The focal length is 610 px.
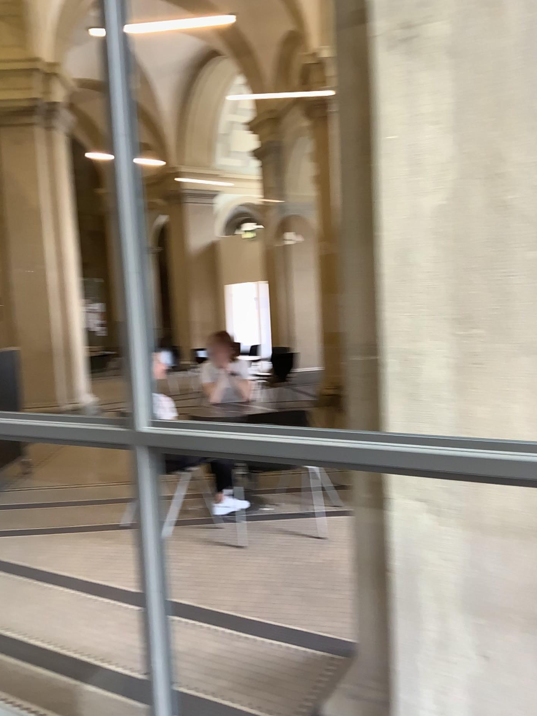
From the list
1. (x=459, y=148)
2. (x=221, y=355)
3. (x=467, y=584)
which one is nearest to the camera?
(x=459, y=148)

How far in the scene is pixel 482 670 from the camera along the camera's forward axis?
1.58 metres

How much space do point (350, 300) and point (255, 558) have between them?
7.06 ft

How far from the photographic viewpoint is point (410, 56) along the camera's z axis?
1513 millimetres

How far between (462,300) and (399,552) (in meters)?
0.70

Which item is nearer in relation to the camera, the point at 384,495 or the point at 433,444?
the point at 433,444

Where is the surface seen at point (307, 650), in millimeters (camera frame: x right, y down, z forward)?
(159, 1199, 2495)

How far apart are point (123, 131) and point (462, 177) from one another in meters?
0.82

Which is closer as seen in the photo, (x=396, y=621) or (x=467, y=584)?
(x=467, y=584)

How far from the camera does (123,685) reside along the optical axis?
7.81 ft

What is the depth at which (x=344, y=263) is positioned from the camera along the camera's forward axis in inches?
73.6

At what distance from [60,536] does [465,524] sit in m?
3.21

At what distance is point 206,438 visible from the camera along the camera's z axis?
4.76 feet

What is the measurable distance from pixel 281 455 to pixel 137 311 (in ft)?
1.60

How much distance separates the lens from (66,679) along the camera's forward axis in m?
2.46

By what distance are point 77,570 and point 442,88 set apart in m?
3.12

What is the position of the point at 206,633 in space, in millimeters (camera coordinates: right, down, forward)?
(-275, 1231, 2721)

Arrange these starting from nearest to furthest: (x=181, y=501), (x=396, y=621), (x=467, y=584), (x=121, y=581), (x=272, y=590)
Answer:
(x=467, y=584)
(x=396, y=621)
(x=272, y=590)
(x=121, y=581)
(x=181, y=501)

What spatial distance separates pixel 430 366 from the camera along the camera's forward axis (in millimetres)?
1567

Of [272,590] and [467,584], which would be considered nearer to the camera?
[467,584]

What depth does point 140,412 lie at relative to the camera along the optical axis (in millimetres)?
1524

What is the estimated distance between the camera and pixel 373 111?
1715 mm

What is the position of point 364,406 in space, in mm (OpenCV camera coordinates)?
(292, 148, 1849)
